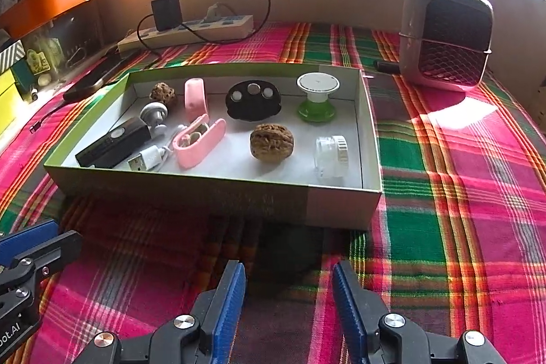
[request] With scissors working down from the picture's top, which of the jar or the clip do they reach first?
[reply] the clip
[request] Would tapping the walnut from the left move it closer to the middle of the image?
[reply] yes
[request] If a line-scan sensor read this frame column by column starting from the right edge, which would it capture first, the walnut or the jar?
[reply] the jar
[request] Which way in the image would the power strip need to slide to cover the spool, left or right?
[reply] right
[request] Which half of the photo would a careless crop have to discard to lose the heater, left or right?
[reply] right
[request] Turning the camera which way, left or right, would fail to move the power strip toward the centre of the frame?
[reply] right
